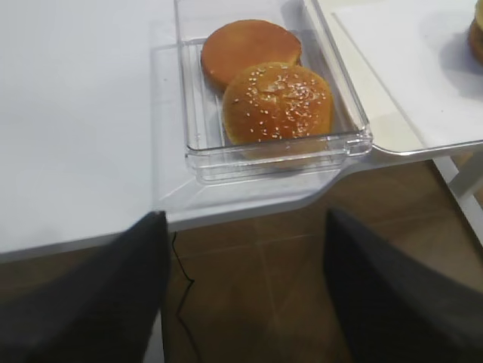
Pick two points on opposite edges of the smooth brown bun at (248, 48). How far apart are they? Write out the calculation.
Real size ~ 9.4 cm
Opposite edges: (202, 66), (290, 33)
Apparent size = sqrt((290 - 202)**2 + (66 - 33)**2) = 94 px
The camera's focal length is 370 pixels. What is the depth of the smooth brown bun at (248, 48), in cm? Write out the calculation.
Distance = focal length * real size / apparent size = 370 * 9.4 / 94 = 37.0 cm
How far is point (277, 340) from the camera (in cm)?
98.0
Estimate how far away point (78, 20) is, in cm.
41.9
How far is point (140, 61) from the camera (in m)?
0.38
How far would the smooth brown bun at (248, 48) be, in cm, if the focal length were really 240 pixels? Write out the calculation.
Distance = focal length * real size / apparent size = 240 * 9.4 / 94 = 24.0 cm
